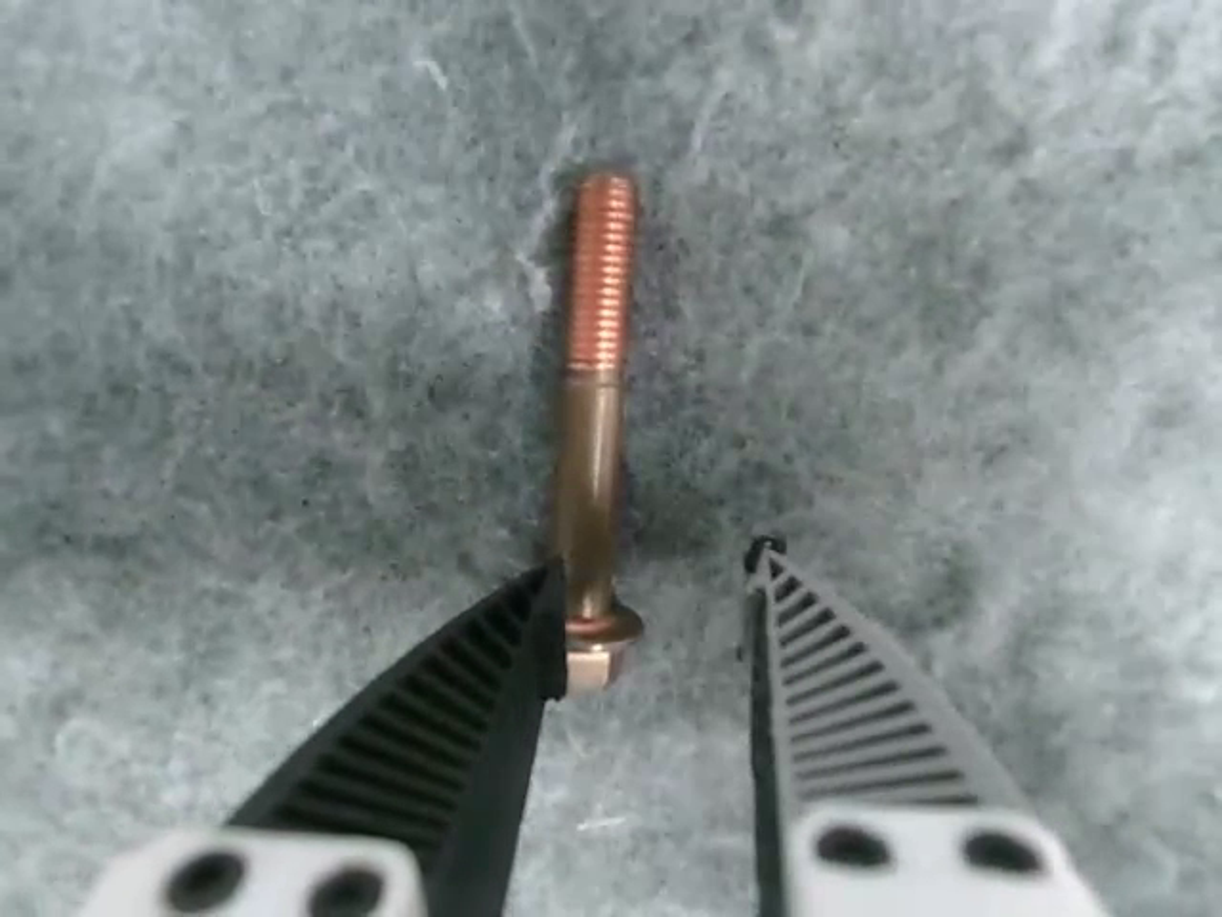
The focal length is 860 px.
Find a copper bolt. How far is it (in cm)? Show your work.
Pixel: (592, 421)
Edge pixels: (593, 174), (597, 686)
Span in pixels = √((597 - 593)² + (686 - 174)²) = 512 px
Physical span ≈ 7.2 cm
Depth = focal length · physical span / span in pixels = 860 · 7.2 / 512 = 12.1 cm
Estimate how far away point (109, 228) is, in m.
0.123
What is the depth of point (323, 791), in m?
0.087
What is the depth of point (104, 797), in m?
0.142
